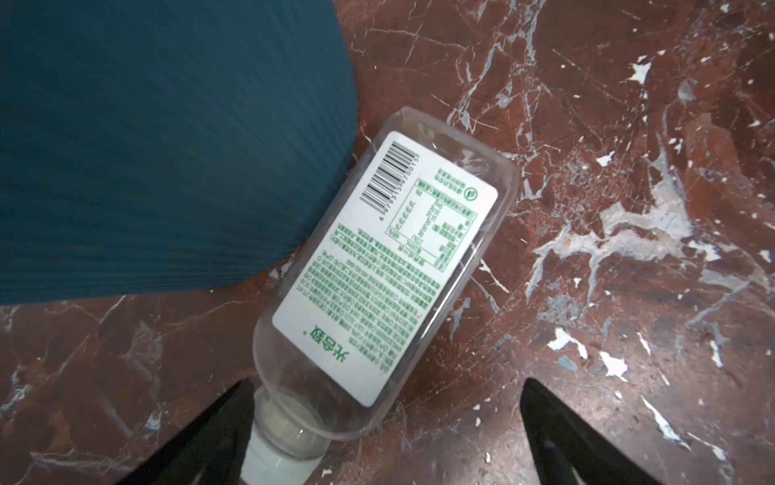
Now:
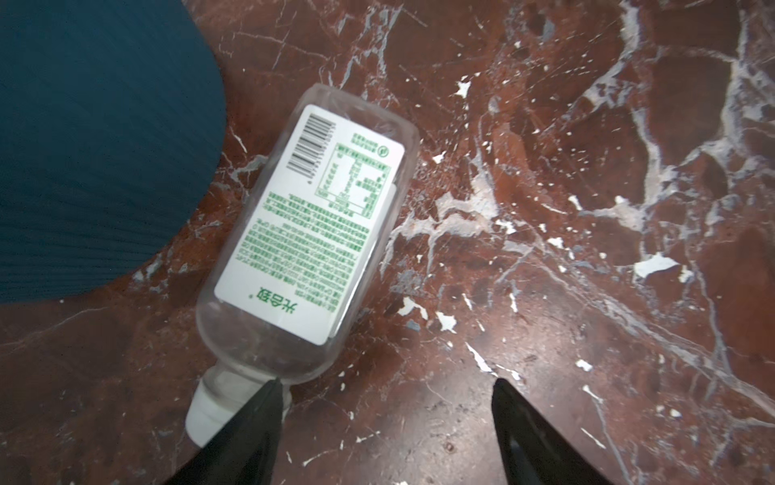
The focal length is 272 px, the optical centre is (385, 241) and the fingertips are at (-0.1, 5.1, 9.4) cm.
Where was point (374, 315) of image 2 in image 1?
[517, 345]
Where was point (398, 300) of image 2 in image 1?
[548, 331]
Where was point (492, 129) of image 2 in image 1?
[684, 122]
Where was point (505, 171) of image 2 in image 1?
[704, 178]
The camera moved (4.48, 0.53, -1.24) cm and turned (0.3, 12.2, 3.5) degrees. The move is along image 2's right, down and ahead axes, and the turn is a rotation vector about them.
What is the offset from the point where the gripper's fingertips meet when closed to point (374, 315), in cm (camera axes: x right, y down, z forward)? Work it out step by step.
Match in image 1: (517, 345)
Lens distortion: small
With the camera's turn undone = (517, 345) rotated by (-0.3, -12.2, -3.5) degrees = (457, 333)
Shift in x = 457 - 374 = 83 px
Pixels from centre = 457 - 385 = 72 px
Depth = (focal length * move right - pixels from centre * move ahead) / shift = (272 * 4.48 - 72 * (-1.24)) / 83 = (1218.56 - (-89.28)) / 83 = 1307.84 / 83 = 15.8 cm
Right of the camera: about -0.7 cm
Down from the camera: about 4.0 cm
From the fingertips = (right, down, depth) - fingertips = (-0.7, 4.0, 15.8) - (-0.1, 5.1, 9.4) = (-0.6, -1.1, 6.4) cm
Between the fingers? no
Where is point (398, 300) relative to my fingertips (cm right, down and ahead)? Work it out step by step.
Match in image 1: (548, 331)
Lens distortion: small
With the camera's turn undone = (548, 331) rotated by (-0.3, -12.2, -3.5) degrees = (482, 316)
Shift in x = 482 - 398 = 84 px
Pixels from centre = 482 - 385 = 97 px
Depth = (focal length * move right - pixels from centre * move ahead) / shift = (272 * 4.48 - 97 * (-1.24)) / 84 = (1218.56 - (-120.28)) / 84 = 1338.84 / 84 = 15.9 cm
Right of the camera: about 0.7 cm
Down from the camera: about 3.3 cm
From the fingertips = (right, down, depth) - fingertips = (0.7, 3.3, 15.9) - (-0.1, 5.1, 9.4) = (0.8, -1.8, 6.5) cm
Between the fingers? no
